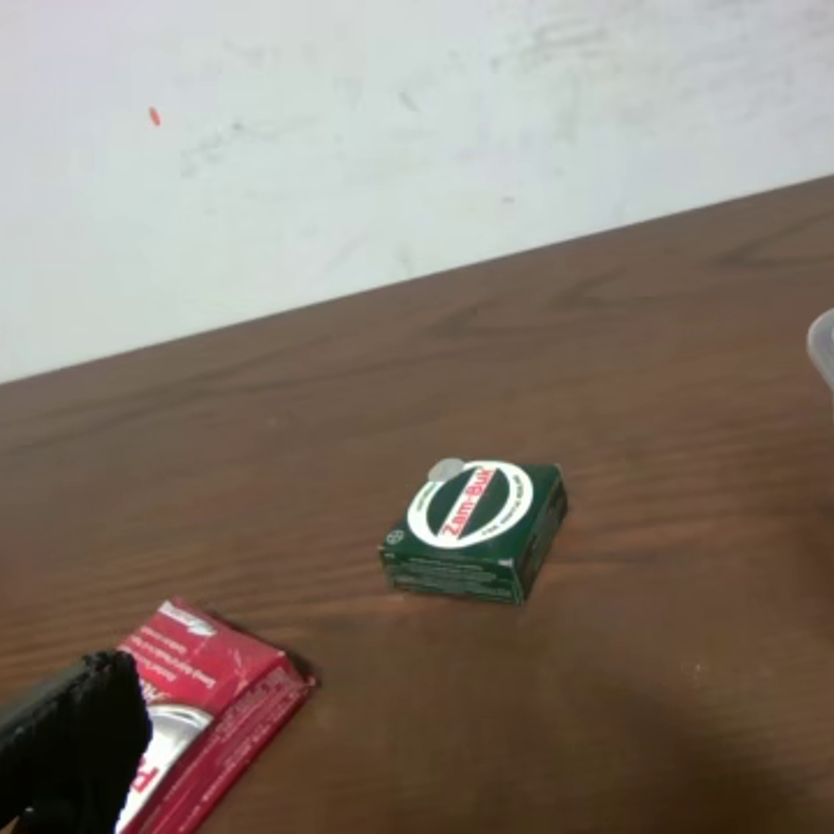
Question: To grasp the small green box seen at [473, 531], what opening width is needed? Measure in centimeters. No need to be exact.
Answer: roughly 7 centimeters

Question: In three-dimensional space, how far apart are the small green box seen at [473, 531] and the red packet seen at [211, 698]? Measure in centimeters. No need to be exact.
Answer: I get 12 centimeters.

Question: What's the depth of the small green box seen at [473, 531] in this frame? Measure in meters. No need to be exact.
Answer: 0.31 meters from the camera.

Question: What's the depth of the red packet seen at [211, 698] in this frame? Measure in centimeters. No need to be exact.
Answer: Roughly 27 centimeters from the viewpoint.

